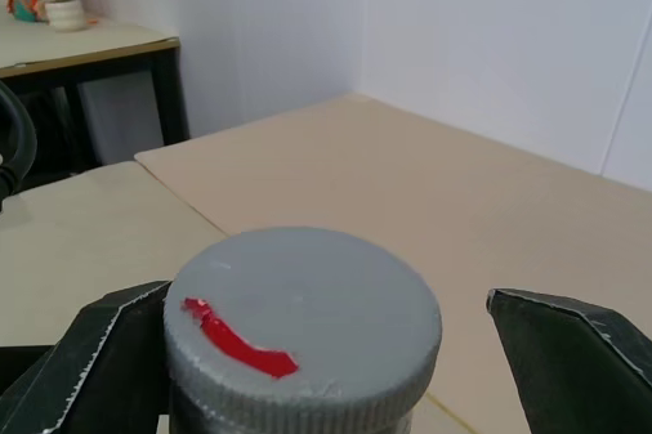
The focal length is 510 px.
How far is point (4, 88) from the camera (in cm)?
15.5
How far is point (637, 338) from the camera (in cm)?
7.0
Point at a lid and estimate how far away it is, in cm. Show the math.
Location: (303, 329)
Opposite edges: (165, 334), (441, 334)
Size in pixels = 441 - 165 = 276 px
True size ≈ 4.3 cm
Depth = focal length · true size / size in pixels = 510 · 4.3 / 276 = 7.9 cm
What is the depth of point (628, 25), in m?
0.490
